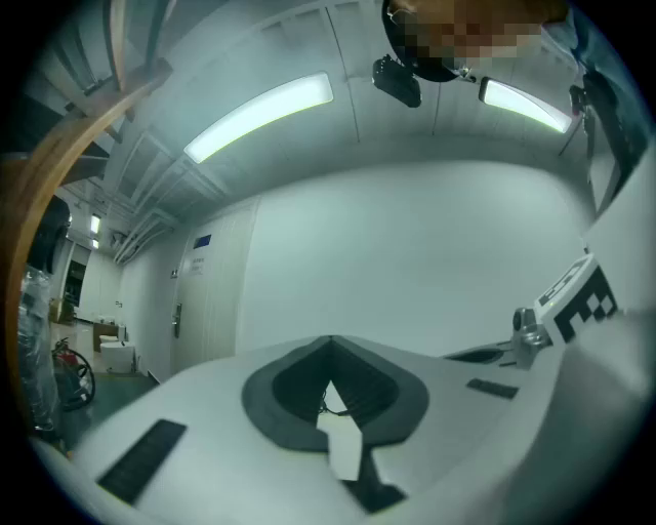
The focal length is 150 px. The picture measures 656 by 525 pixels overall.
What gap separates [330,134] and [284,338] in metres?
1.540

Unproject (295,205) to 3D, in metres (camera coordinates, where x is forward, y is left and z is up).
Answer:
(1.048, 0.247, 0.400)

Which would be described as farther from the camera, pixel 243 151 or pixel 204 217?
pixel 204 217

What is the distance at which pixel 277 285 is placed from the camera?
88.4 centimetres

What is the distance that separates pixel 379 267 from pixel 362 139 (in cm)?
114.5

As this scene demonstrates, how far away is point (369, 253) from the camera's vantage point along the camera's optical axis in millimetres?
811

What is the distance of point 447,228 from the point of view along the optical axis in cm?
74.6

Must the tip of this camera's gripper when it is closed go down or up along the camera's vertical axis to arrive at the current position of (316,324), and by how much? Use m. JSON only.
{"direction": "down", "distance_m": 0.269}

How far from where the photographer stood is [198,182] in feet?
3.645

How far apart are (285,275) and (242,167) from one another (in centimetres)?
125.8

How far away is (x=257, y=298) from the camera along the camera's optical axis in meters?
0.889

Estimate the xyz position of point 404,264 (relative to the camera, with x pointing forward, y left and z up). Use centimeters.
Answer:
(74.9, -37.7, -1.1)

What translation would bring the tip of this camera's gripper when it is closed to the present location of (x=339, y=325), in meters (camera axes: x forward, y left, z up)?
(0.621, -0.037, -0.262)

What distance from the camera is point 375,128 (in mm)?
1025

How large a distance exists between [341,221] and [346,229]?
0.201 feet

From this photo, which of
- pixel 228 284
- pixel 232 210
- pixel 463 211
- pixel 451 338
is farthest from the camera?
pixel 232 210

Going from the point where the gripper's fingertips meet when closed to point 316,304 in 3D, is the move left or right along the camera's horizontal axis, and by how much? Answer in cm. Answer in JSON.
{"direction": "left", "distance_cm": 8.4}

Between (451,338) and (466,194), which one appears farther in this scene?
(466,194)

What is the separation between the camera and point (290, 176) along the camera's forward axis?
3.853ft

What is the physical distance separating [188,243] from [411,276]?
2013 mm

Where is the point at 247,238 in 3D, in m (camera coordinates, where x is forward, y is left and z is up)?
(1.067, 0.619, 0.175)

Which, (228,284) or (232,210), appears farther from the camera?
(232,210)

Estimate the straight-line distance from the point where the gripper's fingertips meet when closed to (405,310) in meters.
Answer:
0.691

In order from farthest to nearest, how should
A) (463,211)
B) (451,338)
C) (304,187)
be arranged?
(304,187) → (463,211) → (451,338)

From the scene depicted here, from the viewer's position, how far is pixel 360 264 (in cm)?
80.6

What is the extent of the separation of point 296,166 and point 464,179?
1.319 m

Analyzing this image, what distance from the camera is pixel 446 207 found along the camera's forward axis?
78.1 centimetres
